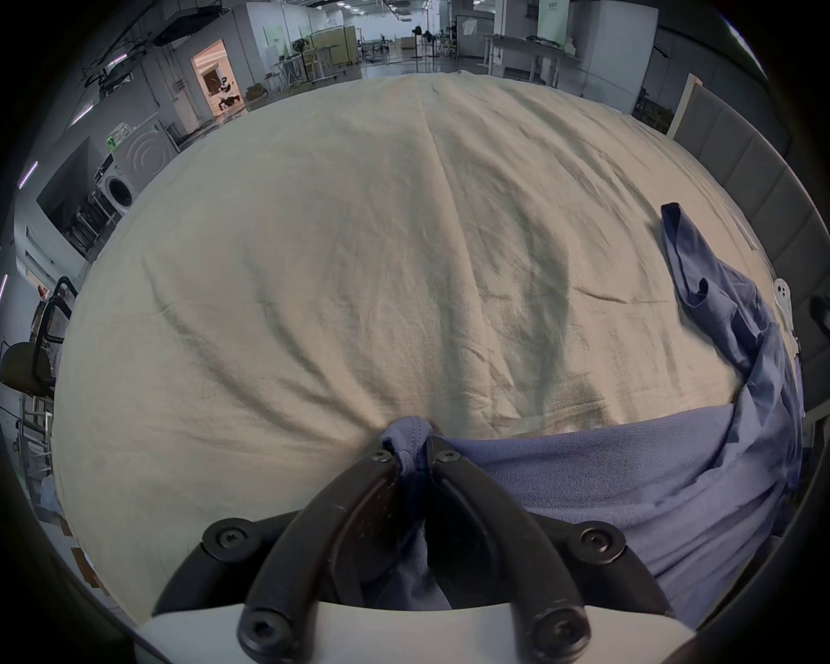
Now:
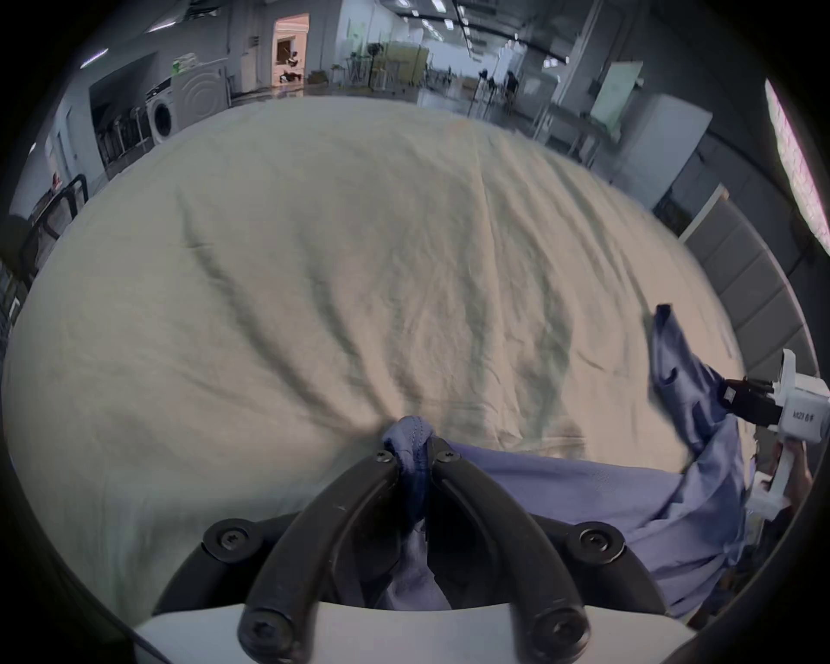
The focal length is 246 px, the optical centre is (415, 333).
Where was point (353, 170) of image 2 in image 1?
[289, 172]
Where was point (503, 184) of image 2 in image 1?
[454, 125]
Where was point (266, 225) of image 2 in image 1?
[218, 263]
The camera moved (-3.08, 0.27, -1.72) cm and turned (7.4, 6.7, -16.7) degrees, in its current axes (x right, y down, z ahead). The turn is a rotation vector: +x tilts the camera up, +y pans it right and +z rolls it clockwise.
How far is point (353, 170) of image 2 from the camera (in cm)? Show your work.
In image 1: (289, 172)
Lens distortion: too large to triangulate
Depth ~ 19.3 cm
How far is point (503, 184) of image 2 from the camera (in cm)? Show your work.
In image 1: (454, 125)
Lens distortion: too large to triangulate
Depth ~ 24.3 cm
